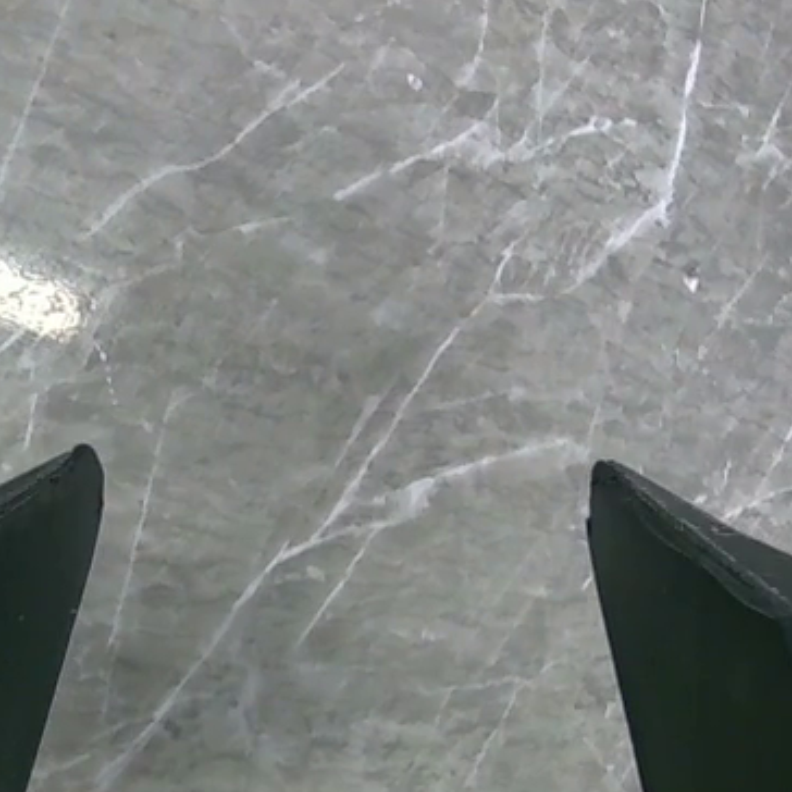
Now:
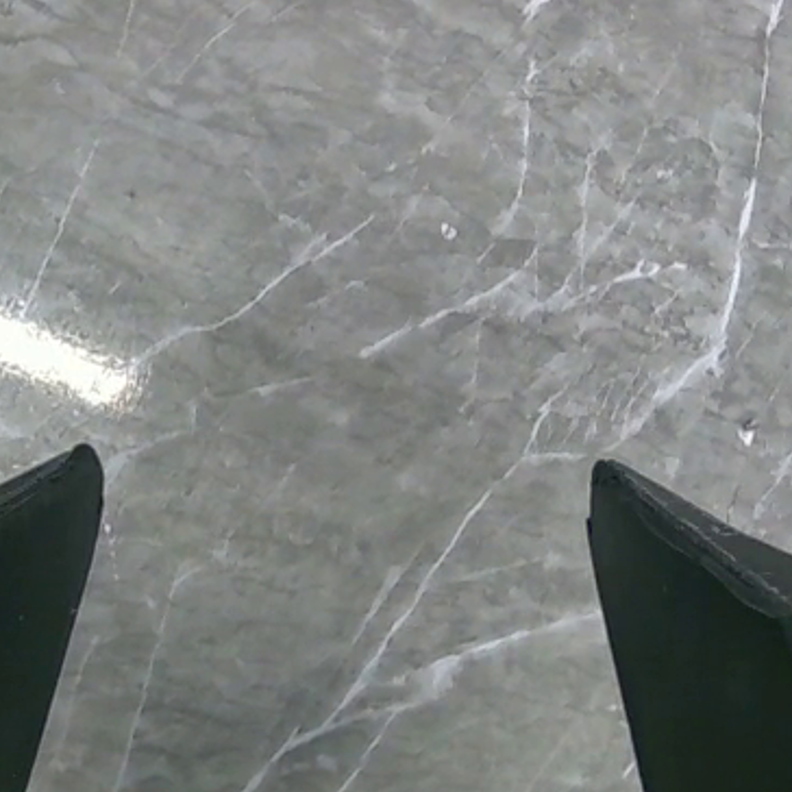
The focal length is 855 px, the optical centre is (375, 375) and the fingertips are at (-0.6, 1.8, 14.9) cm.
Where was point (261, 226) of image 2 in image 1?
[237, 71]
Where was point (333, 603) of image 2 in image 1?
[317, 429]
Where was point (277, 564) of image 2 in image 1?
[263, 392]
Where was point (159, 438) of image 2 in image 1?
[148, 272]
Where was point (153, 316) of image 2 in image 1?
[137, 155]
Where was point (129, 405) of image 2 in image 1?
[119, 240]
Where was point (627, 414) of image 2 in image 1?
[583, 260]
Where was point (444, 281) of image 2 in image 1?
[412, 130]
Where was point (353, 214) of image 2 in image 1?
[324, 62]
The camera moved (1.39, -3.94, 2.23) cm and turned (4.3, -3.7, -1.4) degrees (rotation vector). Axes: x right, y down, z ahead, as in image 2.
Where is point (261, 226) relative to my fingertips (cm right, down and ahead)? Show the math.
Same point in image 1: (237, 71)
Lens distortion: small
With the camera's turn undone = (237, 71) rotated by (-4.3, 3.7, 1.4) degrees = (302, 141)
Shift in y = 141 − 226 = -85 px
Pixels from centre = 141 − 375 = -234 px
Depth = (focal length × move down − pixels from centre × move ahead) ÷ shift = (855 × (-3.94) − (-234) × 2.23) ÷ (-85) = (-3368.7 − (-521.82)) ÷ (-85) = -2846.88 ÷ (-85) = 33.5 cm
Right of the camera = (x − centre x) × depth ÷ focal length = (261 − 375) × 33.5 ÷ 855 = -4.5 cm
Down from the camera = (y − centre y) × depth ÷ focal length = (226 − 375) × 33.5 ÷ 855 = -5.8 cm
Offset = (right, down, depth) − fingertips = (-4.5, -5.8, 33.5) − (-0.6, 1.8, 14.9) = (-3.9, -7.6, 18.6) cm
Between the fingers? no
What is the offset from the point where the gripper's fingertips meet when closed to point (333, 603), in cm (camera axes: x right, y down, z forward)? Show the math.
Same point in image 1: (317, 429)
Lens distortion: small
With the camera's turn undone = (317, 429) rotated by (-4.3, 3.7, 1.4) degrees = (370, 493)
Shift in y = 493 − 603 = -110 px
Pixels from centre = 493 − 375 = 118 px
Depth = (focal length × move down − pixels from centre × move ahead) ÷ shift = (855 × (-3.94) − 118 × 2.23) ÷ (-110) = (-3368.7 − 263.14) ÷ (-110) = -3631.84 ÷ (-110) = 33.0 cm
Right of the camera = (x − centre x) × depth ÷ focal length = (333 − 375) × 33.0 ÷ 855 = -1.6 cm
Down from the camera = (y − centre y) × depth ÷ focal length = (603 − 375) × 33.0 ÷ 855 = 8.8 cm
Offset = (right, down, depth) − fingertips = (-1.6, 8.8, 33.0) − (-0.6, 1.8, 14.9) = (-1.0, 7.0, 18.1) cm
Between the fingers? no
